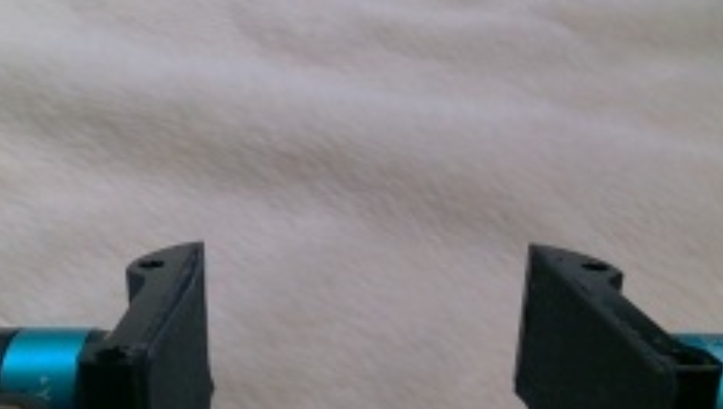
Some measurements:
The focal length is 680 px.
whats closer to the camera pixel x=495, y=111 or pixel x=290, y=275
pixel x=290, y=275
What distance separates pixel x=583, y=322 from the camera in cm? Digits only.
8.7
What depth would a depth sensor at the camera report for pixel x=117, y=268 in cm? Digits only.
14.6
